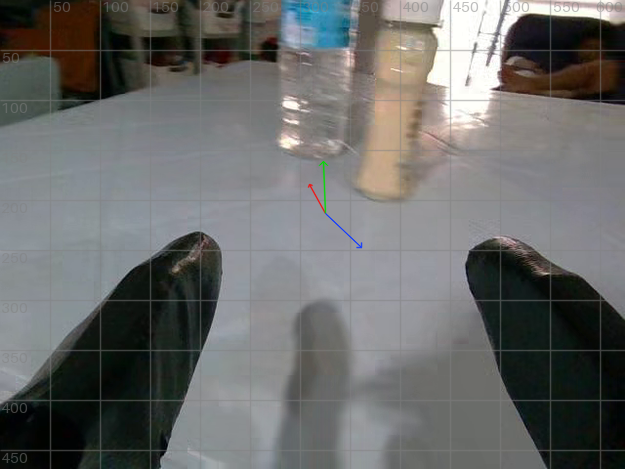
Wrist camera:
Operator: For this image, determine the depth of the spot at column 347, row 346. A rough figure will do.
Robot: ~17 centimeters
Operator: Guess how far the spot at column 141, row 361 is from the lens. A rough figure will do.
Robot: ~6 centimeters
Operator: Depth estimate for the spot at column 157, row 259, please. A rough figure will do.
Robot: ~8 centimeters
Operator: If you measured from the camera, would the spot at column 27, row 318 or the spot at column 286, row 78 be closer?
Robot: the spot at column 27, row 318
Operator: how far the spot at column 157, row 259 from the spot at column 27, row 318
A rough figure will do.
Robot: ~13 centimeters
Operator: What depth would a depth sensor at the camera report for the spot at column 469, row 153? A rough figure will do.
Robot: ~40 centimeters
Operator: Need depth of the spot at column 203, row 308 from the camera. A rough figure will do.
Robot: ~9 centimeters
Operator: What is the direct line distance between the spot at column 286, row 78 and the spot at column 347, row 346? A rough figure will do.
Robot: ~25 centimeters
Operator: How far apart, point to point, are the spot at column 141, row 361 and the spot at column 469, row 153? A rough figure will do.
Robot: ~40 centimeters
